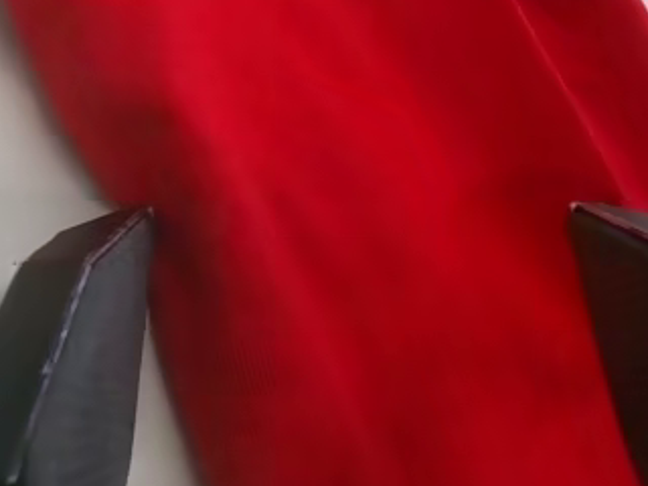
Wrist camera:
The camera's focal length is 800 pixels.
Q1. Would you say the spot at pixel (x=570, y=75) or the spot at pixel (x=256, y=207) is farther from the camera?
A1. the spot at pixel (x=570, y=75)

Q2. Which of these is closer to the viewer: the spot at pixel (x=482, y=33) or the spot at pixel (x=33, y=3)?
A2. the spot at pixel (x=33, y=3)

Q3. Estimate the distance from the camera to the spot at pixel (x=519, y=96). No need to be exact. Don't use digits.
A3. six inches

Q4. Who is nearer to the camera, the spot at pixel (x=497, y=94) or the spot at pixel (x=391, y=258)?
A4. the spot at pixel (x=391, y=258)

Q5. I want to know how far the spot at pixel (x=33, y=3) is from the spot at pixel (x=570, y=75). No need to be exact. Don't use digits.
A5. five inches

Q6. In three-dimensional space, how far apart are the spot at pixel (x=497, y=94) and the spot at pixel (x=256, y=207)? No need to be exact. Don't use digits.
A6. three inches

